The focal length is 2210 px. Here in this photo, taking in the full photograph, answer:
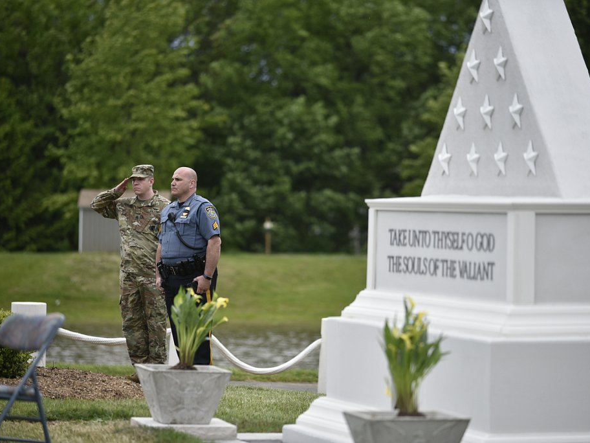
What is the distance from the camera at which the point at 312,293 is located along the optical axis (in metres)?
58.7

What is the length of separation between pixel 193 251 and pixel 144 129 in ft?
167

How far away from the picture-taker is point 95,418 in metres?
16.9

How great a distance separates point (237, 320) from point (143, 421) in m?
36.4

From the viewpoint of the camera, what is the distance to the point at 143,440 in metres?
14.4

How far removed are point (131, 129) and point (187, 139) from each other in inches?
136

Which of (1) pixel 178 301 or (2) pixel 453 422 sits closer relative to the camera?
(2) pixel 453 422

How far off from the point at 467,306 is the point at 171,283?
5.75 m

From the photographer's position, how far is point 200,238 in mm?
19193

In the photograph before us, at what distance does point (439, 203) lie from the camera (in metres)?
14.5

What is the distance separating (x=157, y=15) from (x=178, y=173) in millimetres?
51354

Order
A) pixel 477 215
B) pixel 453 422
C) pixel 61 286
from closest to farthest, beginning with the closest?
1. pixel 453 422
2. pixel 477 215
3. pixel 61 286

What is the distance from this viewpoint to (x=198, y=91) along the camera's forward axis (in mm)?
75084

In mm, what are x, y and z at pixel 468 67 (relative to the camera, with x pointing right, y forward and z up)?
(1226, 15633, 1093)

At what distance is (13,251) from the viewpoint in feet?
257

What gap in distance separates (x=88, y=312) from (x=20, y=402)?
3338 centimetres

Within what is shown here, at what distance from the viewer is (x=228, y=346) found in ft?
137

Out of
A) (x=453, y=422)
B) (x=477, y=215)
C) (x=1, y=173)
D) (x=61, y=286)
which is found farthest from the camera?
(x=1, y=173)

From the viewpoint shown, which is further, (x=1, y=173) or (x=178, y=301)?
(x=1, y=173)

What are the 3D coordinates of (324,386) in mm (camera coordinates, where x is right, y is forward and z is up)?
(300, 22514, -1686)

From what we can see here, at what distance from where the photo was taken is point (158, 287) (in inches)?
782

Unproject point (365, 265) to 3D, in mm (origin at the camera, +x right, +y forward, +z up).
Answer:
(2130, 66363, -1313)

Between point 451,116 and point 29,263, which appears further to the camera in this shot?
point 29,263
